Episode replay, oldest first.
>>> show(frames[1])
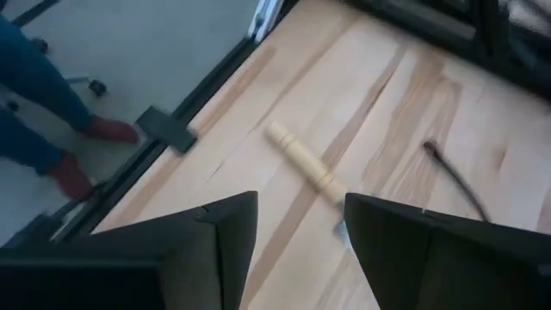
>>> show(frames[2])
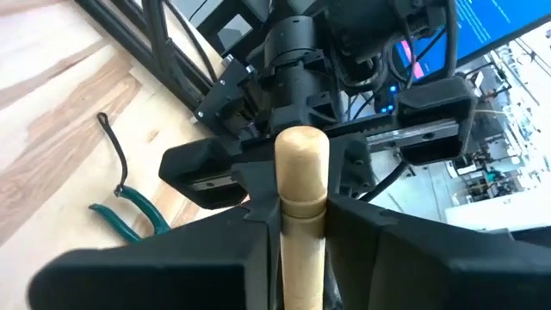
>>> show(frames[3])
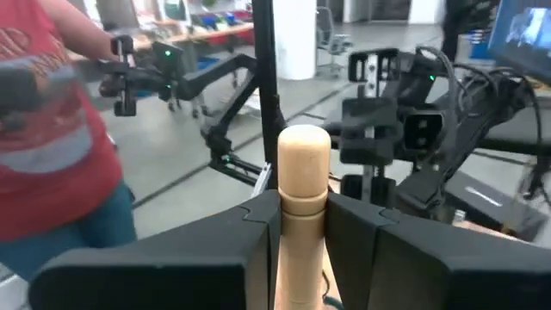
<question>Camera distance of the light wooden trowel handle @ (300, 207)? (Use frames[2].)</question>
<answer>roughly 9.5cm</answer>
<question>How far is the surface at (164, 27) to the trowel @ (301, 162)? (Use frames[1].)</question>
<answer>roughly 140.7cm</answer>
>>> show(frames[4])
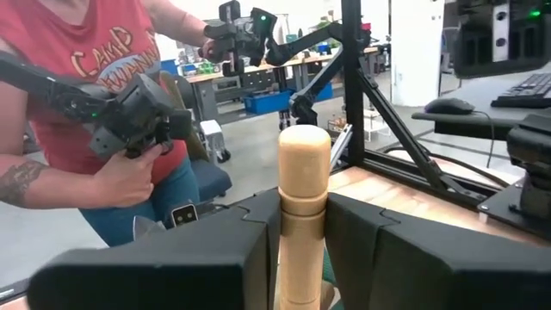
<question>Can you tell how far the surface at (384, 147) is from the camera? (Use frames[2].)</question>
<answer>roughly 15.8cm</answer>
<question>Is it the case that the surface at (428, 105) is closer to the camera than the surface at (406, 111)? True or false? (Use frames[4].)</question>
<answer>true</answer>
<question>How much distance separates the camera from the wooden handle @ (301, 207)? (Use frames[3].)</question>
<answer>roughly 9.6cm</answer>
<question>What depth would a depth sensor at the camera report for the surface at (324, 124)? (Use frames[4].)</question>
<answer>roughly 375.4cm</answer>
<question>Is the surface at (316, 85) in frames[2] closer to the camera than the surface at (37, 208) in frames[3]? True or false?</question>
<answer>true</answer>
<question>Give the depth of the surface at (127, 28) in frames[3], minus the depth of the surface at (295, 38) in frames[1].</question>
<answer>256.6cm</answer>
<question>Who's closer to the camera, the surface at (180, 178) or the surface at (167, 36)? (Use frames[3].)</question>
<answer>the surface at (180, 178)</answer>
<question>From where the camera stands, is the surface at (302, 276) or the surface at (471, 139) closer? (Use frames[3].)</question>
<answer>the surface at (302, 276)</answer>
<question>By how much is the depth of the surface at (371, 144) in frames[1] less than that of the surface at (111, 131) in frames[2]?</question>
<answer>8.8cm</answer>
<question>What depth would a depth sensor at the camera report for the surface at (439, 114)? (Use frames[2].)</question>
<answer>roughly 14.0cm</answer>
